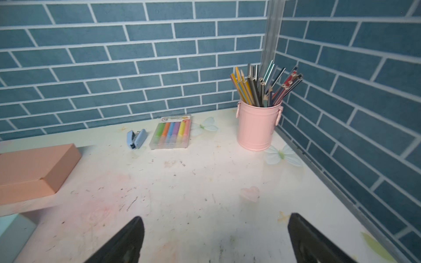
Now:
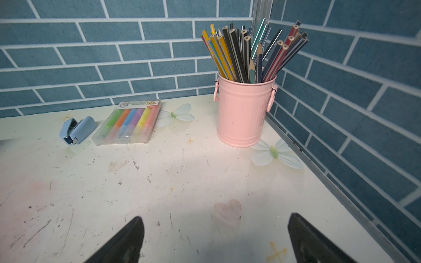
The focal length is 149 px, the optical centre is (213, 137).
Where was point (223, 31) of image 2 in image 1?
[248, 78]
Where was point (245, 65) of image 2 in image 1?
[260, 97]
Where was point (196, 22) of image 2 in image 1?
[218, 55]
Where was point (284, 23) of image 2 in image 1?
[288, 56]
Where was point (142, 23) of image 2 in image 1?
[179, 58]
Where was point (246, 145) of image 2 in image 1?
[260, 149]
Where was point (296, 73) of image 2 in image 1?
[297, 94]
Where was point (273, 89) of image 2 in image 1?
[280, 110]
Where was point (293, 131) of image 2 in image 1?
[297, 138]
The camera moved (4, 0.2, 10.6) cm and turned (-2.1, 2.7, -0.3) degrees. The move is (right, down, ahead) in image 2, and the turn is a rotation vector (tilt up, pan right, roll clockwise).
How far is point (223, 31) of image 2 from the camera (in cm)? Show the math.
Same point in image 1: (248, 78)
Lens distortion: small, but non-square pixels can throw off triangulation
Estimated depth ≈ 16.9 cm
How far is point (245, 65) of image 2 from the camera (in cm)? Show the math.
Same point in image 1: (260, 97)
Lens distortion: small, but non-square pixels can throw off triangulation
Estimated depth ≈ 19.9 cm
